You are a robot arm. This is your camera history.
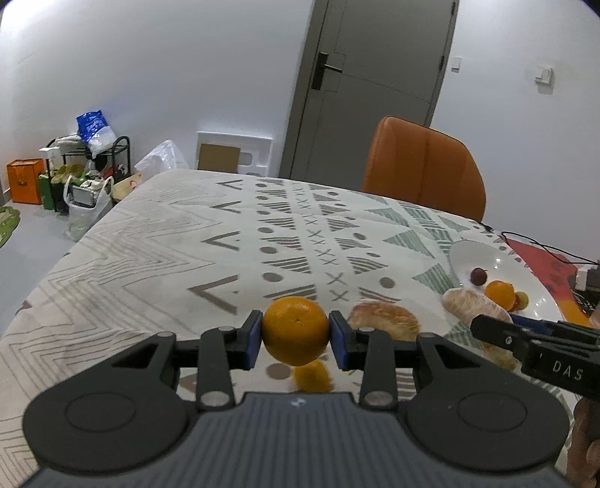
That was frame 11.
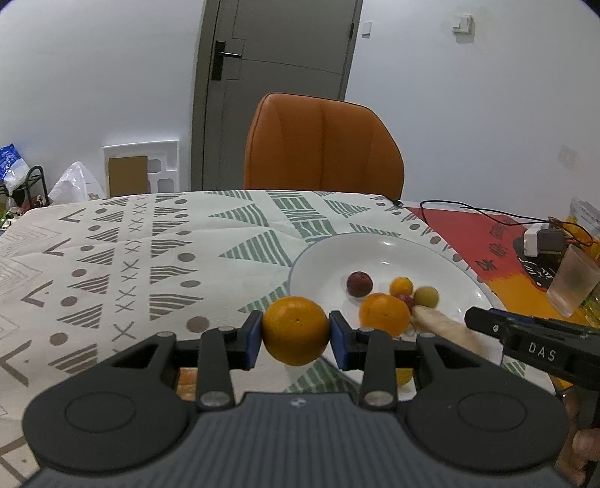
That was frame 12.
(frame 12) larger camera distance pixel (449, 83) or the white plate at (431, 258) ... pixel (449, 83)
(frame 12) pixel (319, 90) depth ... 5 ft
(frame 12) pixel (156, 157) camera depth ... 5 ft
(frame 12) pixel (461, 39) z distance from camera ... 2 ft
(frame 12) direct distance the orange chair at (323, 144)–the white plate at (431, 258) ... 2 ft
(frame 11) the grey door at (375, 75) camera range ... 5 ft
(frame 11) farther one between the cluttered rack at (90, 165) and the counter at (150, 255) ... the cluttered rack
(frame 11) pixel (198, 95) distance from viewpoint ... 5 ft
